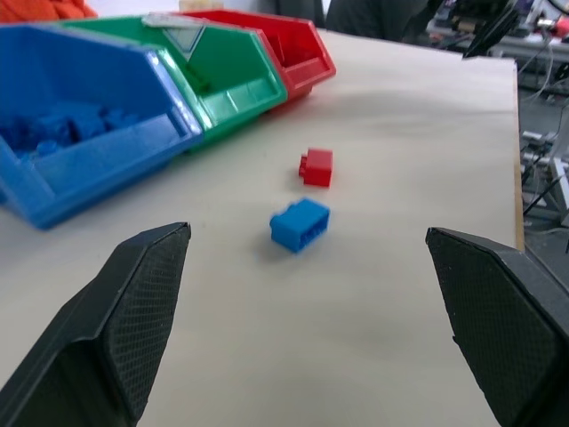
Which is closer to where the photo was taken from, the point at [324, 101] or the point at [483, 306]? point at [483, 306]
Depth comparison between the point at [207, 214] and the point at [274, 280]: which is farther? point at [207, 214]
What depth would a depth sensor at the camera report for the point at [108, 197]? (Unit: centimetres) 23
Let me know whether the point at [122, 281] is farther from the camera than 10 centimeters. no
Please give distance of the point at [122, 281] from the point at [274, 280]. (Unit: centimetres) 12
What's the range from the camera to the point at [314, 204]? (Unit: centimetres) 21
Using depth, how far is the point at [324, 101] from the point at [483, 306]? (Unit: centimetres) 37
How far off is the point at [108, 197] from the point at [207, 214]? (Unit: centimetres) 7
